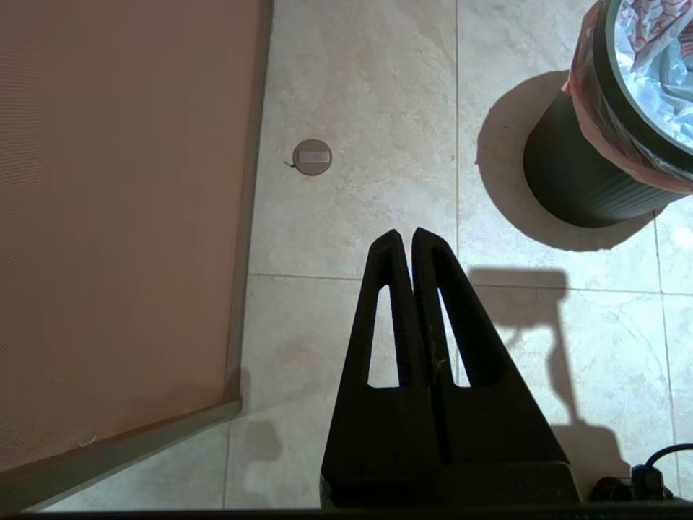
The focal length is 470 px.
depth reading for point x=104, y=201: 13.8 inches
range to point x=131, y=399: 15.3 inches
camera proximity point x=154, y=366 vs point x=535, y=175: Point x=154, y=366
